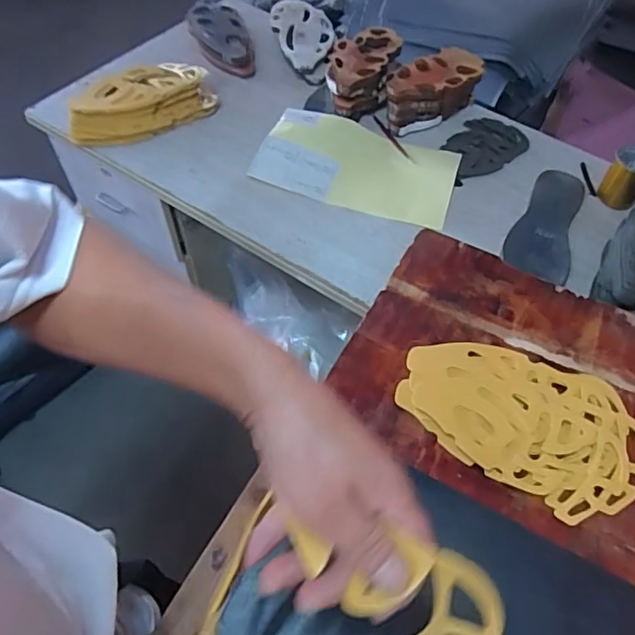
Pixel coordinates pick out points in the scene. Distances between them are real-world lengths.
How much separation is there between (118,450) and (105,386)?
190 millimetres

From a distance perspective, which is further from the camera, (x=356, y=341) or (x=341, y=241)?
(x=341, y=241)

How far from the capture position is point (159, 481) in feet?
4.688

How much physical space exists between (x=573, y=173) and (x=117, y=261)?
885 mm

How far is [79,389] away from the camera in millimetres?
1580

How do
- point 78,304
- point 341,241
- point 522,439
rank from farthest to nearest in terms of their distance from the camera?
point 341,241
point 522,439
point 78,304

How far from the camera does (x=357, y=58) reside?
1.045 metres

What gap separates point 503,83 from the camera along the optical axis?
1.495 meters

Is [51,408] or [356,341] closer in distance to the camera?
[356,341]

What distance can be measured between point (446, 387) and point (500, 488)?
0.117 m

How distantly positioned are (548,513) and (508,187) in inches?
24.41

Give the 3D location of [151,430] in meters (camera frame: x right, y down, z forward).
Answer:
(-0.425, 0.292, 1.507)

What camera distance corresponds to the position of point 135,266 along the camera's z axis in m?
0.371

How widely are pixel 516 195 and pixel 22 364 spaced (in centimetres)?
121.5

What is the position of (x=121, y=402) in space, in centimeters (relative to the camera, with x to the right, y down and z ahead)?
(-52.0, 22.5, 156.0)

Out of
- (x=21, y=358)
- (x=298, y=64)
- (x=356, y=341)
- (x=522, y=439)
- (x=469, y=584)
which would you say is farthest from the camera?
(x=21, y=358)

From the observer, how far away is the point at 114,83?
1.029 meters

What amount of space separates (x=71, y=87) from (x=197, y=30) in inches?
11.63

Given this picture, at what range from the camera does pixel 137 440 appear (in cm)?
149.8

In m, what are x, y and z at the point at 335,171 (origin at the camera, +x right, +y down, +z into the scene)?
(0.038, -0.275, 1.026)

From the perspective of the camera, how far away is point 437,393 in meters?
0.590

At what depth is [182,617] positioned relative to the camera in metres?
0.470

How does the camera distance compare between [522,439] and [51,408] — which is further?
[51,408]
